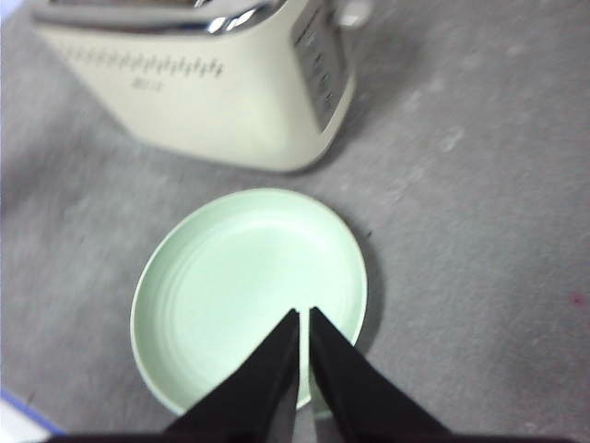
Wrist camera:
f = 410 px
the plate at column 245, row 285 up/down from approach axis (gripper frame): down 11.3 centimeters
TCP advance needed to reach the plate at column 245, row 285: 21.4 centimeters
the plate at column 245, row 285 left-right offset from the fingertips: left 5.0 centimeters
